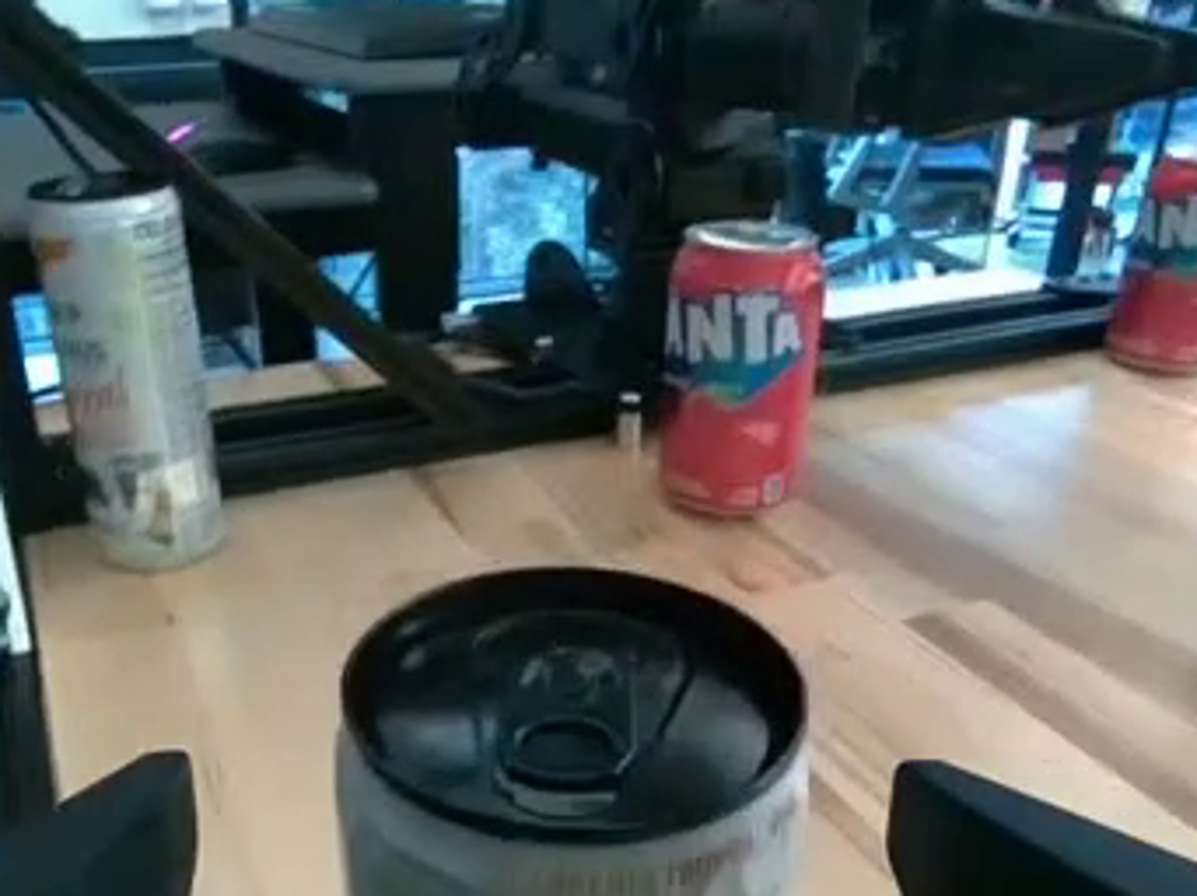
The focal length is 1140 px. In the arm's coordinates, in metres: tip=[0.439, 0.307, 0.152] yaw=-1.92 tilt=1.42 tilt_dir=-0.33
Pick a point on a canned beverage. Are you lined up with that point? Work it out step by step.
Canned beverage: at (572, 775)
Spot straight below the gripper: (577, 880)
Gap right in the image: about 0.001 m
Gap up in the image: about 0.007 m
Image right, in the arm's axes = (cos(yaw), sin(yaw)) = (cos(-1.92), sin(-1.92)) = (-0.342, -0.940)
Image up, in the arm's axes = (-sin(yaw), cos(yaw)) = (0.940, -0.342)
Move = gap right * image right + gap up * image up = 0.001 * (-0.342, -0.940) + 0.007 * (0.940, -0.342) = (0.006, -0.003) m
Goal = tip + move = (0.439, 0.307) + (0.006, -0.003) = (0.445, 0.304) m
Length of the move = sqrt(0.006^2 + (-0.003)^2) = 0.007 m
Lined up (within 0.02 m)? 0.007 < 0.02, so yes
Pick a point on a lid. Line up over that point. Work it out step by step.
Lid: at (572, 698)
Spot straight below the gripper: (577, 880)
Gap right in the image: about 0.001 m
Gap up in the image: about 0.020 m
Image right, in the arm's axes = (cos(yaw), sin(yaw)) = (cos(-1.92), sin(-1.92)) = (-0.342, -0.940)
Image up, in the arm's axes = (-sin(yaw), cos(yaw)) = (0.940, -0.342)
Move = gap right * image right + gap up * image up = 0.001 * (-0.342, -0.940) + 0.020 * (0.940, -0.342) = (0.018, -0.008) m
Goal = tip + move = (0.439, 0.307) + (0.018, -0.008) = (0.457, 0.299) m
Length of the move = sqrt(0.018^2 + (-0.008)^2) = 0.01970 m
Already lined up (within 0.02 m)? 0.01970 < 0.02, so yes
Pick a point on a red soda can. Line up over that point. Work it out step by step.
Red soda can: at (743, 323)
Spot straight below the gripper: (577, 880)
Gap right in the image: about 0.100 m
Gap up in the image: about 0.389 m
Image right, in the arm's axes = (cos(yaw), sin(yaw)) = (cos(-1.92), sin(-1.92)) = (-0.342, -0.940)
Image up, in the arm's axes = (-sin(yaw), cos(yaw)) = (0.940, -0.342)
Move = gap right * image right + gap up * image up = 0.100 * (-0.342, -0.940) + 0.389 * (0.940, -0.342) = (0.331, -0.227) m
Goal = tip + move = (0.439, 0.307) + (0.331, -0.227) = (0.770, 0.080) m
Length of the move = sqrt(0.331^2 + (-0.227)^2) = 0.401 m
Already lined up (within 0.02 m)? 0.401 >= 0.02, so no
